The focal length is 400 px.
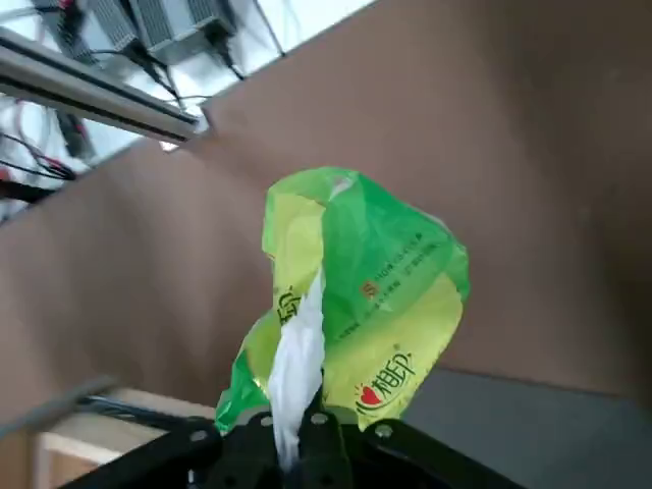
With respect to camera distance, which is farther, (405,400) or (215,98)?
(215,98)

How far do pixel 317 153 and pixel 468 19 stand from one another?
25.8cm

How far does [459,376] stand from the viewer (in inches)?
18.65

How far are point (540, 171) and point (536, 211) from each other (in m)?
0.050

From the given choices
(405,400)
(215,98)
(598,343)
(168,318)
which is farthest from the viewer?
(168,318)

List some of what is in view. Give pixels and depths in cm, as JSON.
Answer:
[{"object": "tissue", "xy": [357, 296], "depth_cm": 14.2}]

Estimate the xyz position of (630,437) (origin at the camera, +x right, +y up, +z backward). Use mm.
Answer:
(342, -216, -443)

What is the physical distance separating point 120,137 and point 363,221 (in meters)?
0.631

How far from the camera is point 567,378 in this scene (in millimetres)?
489

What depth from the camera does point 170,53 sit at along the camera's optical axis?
64.0cm

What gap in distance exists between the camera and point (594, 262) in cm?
47.9

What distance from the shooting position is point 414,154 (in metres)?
0.527

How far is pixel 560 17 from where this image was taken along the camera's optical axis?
47.6cm

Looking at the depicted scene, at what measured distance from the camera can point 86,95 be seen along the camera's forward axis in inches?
14.57

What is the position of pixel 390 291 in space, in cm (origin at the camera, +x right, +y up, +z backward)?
(2.3, -1.7, -14.5)

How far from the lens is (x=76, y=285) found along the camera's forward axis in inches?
26.59

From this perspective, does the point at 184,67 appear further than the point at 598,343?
Yes

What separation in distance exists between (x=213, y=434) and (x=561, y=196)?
51.1 cm
